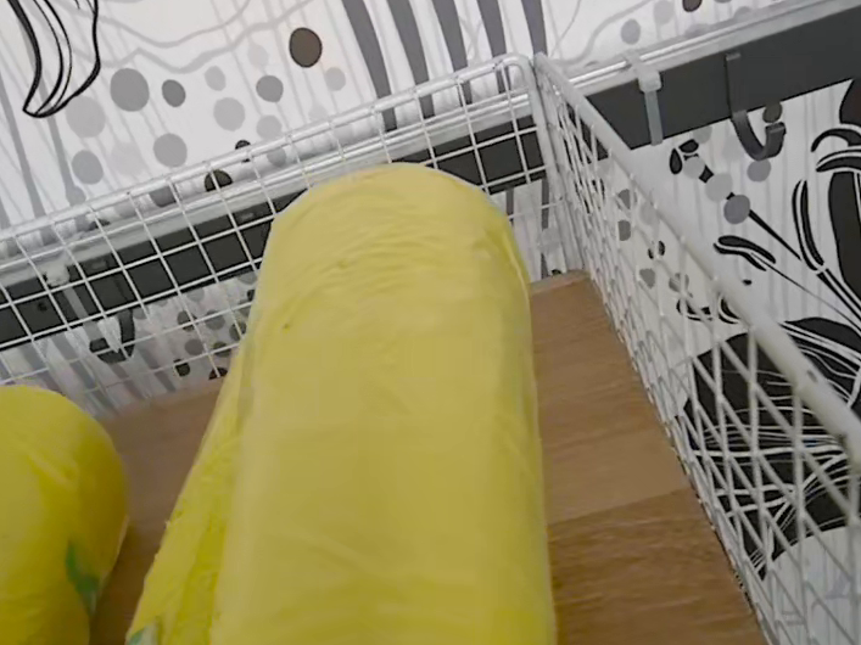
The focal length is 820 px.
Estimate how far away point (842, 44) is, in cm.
32.8
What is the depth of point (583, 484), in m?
0.194
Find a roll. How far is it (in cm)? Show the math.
Pixel: (386, 582)
Opposite edges: (219, 575), (549, 570)
Span in the image = √((549 − 219)² + (575 − 570)²) = 330 px
True span ≈ 3.7 cm
Distance = focal length × true span ÷ span in the image = 820 × 3.7 ÷ 330 = 9.2 cm
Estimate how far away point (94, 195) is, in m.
0.384
